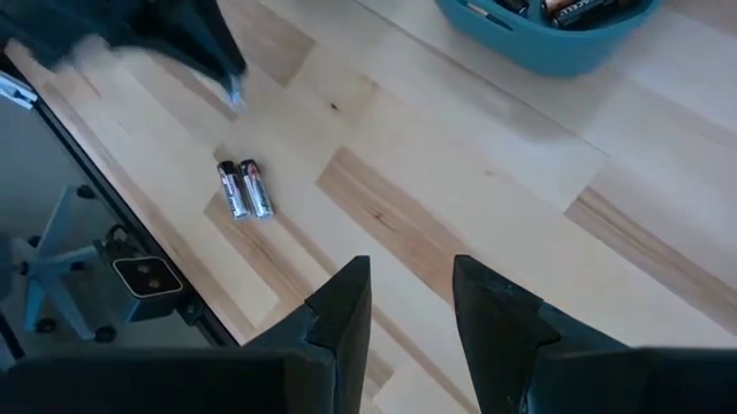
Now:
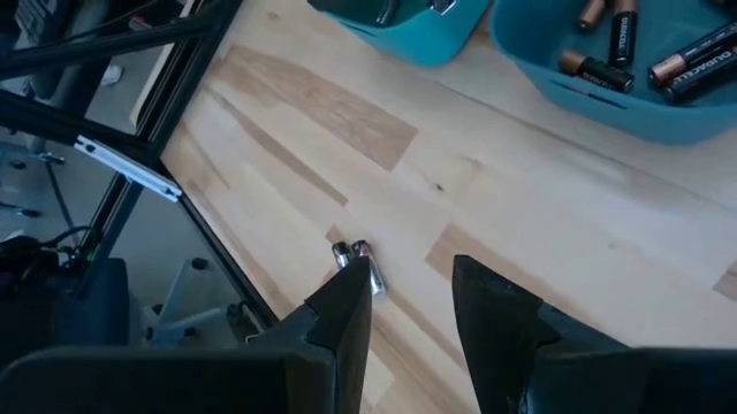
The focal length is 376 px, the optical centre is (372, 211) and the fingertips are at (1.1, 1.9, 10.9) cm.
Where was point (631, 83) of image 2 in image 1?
[525, 10]
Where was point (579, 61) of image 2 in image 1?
out of view
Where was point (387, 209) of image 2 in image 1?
[279, 128]
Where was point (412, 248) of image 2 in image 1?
[302, 169]
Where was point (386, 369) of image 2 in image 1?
[271, 292]
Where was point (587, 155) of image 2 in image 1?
[480, 84]
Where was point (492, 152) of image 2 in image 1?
[391, 73]
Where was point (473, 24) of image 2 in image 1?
out of view
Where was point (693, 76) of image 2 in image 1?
[577, 9]
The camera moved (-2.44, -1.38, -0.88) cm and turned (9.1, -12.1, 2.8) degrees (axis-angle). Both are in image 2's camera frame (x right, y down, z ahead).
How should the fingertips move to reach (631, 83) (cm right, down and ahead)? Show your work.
Same point in image 1: (525, 10)
Lens distortion: small
With the camera's turn undone = (525, 10) rotated by (-9.1, 12.1, -2.8) degrees = (602, 55)
Disparity in x = 602 - 631 = -29 px
Pixels from centre = 602 - 372 = 230 px
Depth = (focal length * move right - pixels from centre * move ahead) / disparity = (376 * (-2.44) - 230 * (-0.88)) / (-29) = (-917.44 - (-202.4)) / (-29) = -715.04 / (-29) = 24.7 cm
Right of the camera ~ 17.3 cm
Down from the camera ~ -8.5 cm
Offset = (right, down, depth) - fingertips = (17.3, -8.5, 24.7) - (1.1, 1.9, 10.9) = (16.2, -10.4, 13.8) cm
Between the fingers? no
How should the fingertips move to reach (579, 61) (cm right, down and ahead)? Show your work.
Same point in image 1: out of view, so can't triangulate
Depth ~ 25.3 cm
Right of the camera ~ 14.1 cm
Down from the camera ~ -10.2 cm
Offset = (right, down, depth) - fingertips = (14.1, -10.2, 25.3) - (1.1, 1.9, 10.9) = (13.0, -12.1, 14.4) cm
Between the fingers? no
